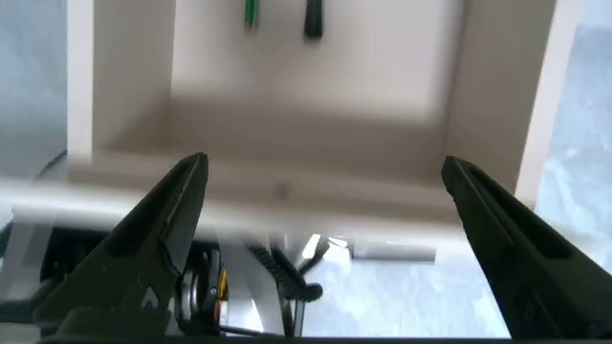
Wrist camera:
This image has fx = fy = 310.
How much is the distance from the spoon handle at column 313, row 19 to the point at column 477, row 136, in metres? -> 0.219m
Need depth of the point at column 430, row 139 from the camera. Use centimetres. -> The depth is 39.0cm.
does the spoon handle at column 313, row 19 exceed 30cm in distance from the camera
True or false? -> true
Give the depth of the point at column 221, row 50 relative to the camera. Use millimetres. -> The point at column 221, row 50 sits about 363mm away.
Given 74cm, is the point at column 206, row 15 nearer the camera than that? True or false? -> true
